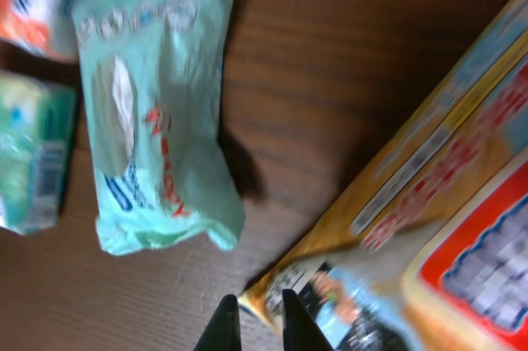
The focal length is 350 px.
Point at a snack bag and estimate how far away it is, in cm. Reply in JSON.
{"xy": [150, 41], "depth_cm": 13.1}
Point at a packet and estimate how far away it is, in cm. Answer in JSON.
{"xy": [8, 136], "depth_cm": 16.4}
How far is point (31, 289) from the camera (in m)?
0.21
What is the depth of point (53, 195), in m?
0.18
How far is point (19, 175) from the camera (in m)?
0.17
